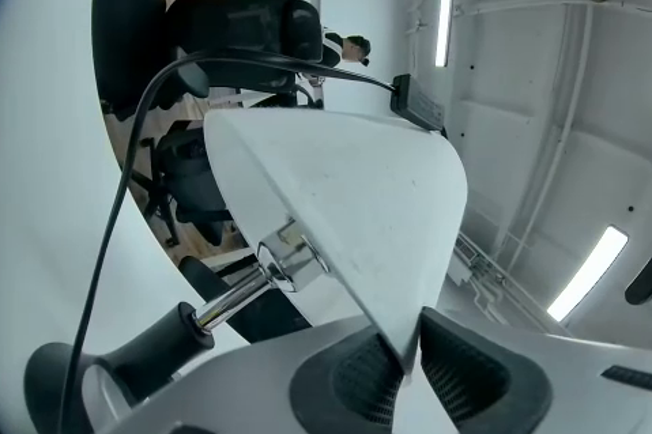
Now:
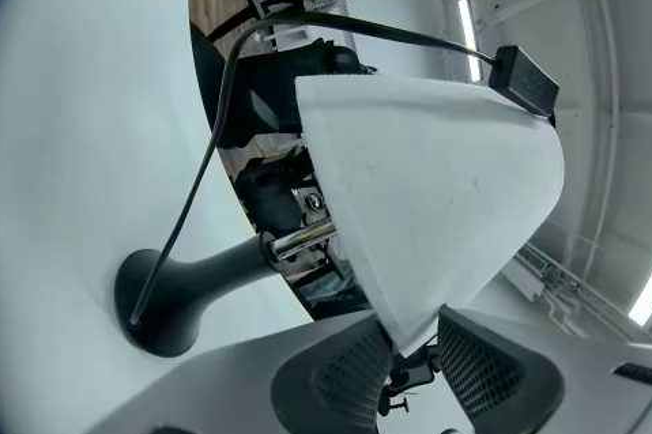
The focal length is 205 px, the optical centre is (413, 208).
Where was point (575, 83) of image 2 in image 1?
[534, 92]
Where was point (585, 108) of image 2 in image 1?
[539, 118]
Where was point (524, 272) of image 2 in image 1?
[455, 259]
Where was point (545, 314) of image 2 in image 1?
[469, 299]
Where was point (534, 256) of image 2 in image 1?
[465, 245]
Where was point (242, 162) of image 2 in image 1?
[166, 124]
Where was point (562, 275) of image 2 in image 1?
[489, 266]
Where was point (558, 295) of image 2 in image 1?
[484, 284]
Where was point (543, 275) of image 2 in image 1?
[472, 264]
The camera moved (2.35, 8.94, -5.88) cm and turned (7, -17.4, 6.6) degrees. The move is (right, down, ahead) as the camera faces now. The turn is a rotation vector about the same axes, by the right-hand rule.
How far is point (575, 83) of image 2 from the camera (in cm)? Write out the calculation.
In image 1: (534, 92)
Lens distortion: too large to triangulate
Depth by eye ≈ 183.6 cm
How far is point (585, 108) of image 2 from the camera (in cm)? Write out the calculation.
In image 1: (539, 118)
Lens distortion: too large to triangulate
Depth by eye ≈ 174.0 cm
